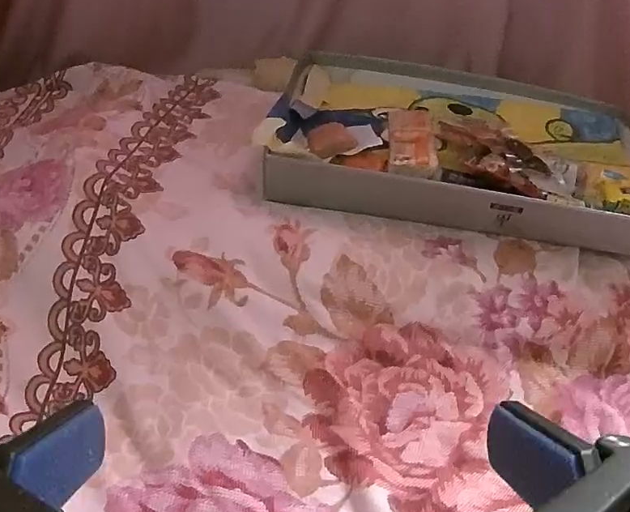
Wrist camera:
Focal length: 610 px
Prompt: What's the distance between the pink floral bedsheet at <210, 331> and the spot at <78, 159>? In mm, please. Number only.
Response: 167

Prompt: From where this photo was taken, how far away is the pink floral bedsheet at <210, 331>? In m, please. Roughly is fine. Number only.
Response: 0.34

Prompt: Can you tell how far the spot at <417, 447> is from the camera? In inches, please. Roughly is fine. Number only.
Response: 12

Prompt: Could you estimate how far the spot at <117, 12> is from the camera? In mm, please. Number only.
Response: 620

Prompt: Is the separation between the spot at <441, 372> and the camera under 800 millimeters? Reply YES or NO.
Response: YES

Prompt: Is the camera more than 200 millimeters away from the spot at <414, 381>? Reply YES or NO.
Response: YES

